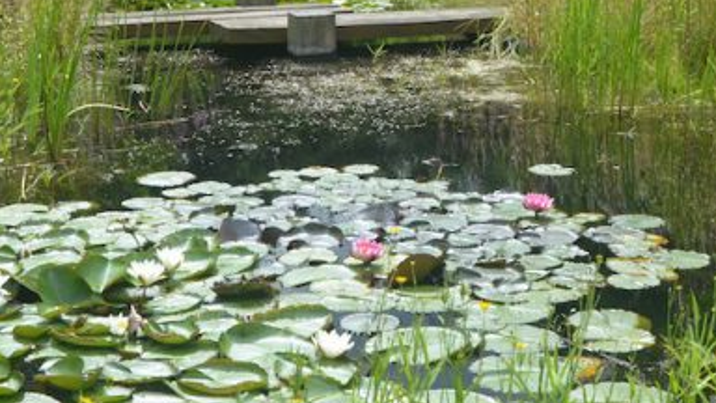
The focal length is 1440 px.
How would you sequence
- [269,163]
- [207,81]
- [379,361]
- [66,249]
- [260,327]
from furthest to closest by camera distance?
[207,81] → [269,163] → [66,249] → [260,327] → [379,361]

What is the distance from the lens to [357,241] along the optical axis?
3.71 m

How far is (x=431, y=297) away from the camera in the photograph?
11.7 ft

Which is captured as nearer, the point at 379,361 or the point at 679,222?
the point at 379,361

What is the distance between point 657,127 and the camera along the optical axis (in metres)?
5.56

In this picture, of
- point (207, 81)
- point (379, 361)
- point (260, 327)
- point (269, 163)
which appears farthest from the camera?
point (207, 81)

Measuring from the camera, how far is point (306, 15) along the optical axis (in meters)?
7.33

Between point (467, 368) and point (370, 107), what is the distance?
3038 mm

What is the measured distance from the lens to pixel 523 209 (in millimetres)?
4366

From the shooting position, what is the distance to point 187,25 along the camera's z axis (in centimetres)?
762

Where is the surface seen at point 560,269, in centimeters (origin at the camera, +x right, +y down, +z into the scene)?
(54, 18, 383)

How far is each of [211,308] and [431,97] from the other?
2.90m

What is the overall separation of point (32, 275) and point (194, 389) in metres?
0.82

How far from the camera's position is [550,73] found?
6324mm

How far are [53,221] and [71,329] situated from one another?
94 centimetres

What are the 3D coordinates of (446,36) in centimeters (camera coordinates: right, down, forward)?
(46, -86, 753)

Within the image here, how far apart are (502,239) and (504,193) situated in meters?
0.56

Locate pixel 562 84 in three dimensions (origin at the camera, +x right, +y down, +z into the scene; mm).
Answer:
(864, -493, 6055)

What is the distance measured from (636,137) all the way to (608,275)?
1.73 m

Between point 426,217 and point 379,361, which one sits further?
point 426,217

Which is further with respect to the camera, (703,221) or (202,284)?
(703,221)

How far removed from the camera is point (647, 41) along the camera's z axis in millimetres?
6207

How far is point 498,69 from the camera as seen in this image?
22.1ft
